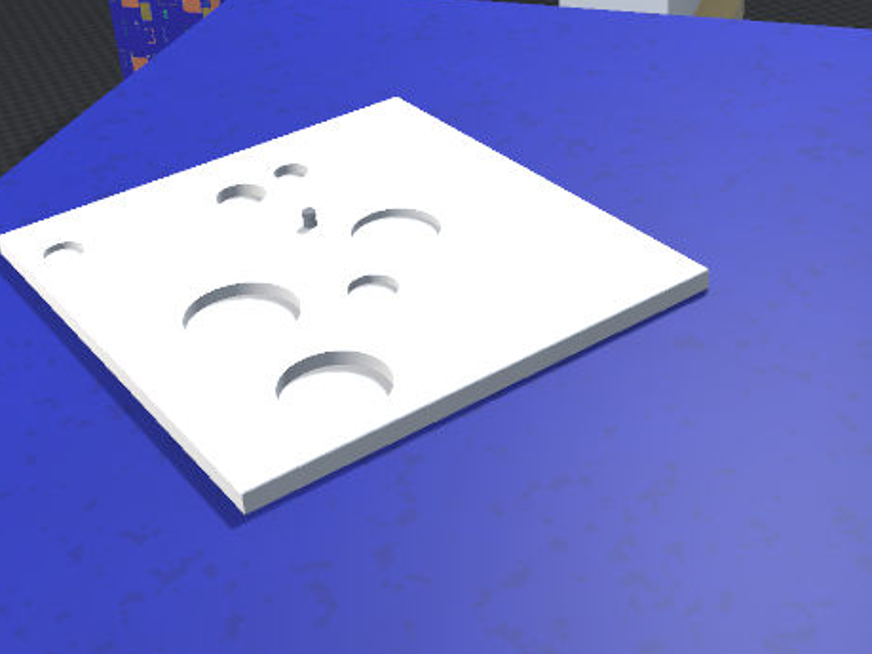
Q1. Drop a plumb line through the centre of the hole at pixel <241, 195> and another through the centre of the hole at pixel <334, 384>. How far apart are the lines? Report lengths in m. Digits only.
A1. 0.155

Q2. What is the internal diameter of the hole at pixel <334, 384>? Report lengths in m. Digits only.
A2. 0.042

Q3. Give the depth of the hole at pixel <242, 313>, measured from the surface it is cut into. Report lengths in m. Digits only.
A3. 0.006

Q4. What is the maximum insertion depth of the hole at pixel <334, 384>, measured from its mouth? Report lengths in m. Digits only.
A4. 0.006

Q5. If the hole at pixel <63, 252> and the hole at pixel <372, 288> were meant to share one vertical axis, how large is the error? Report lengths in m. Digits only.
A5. 0.139

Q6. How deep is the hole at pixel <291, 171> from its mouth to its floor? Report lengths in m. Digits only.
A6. 0.005

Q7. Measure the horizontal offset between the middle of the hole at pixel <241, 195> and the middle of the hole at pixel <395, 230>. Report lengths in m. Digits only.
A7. 0.080

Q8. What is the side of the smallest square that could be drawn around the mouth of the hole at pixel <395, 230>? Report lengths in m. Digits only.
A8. 0.038

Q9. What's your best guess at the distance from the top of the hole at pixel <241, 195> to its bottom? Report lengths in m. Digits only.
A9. 0.006

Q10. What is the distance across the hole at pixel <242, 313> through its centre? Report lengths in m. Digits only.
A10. 0.046

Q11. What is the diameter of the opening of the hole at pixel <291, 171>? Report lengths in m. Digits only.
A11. 0.016

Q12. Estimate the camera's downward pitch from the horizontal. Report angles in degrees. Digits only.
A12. 34

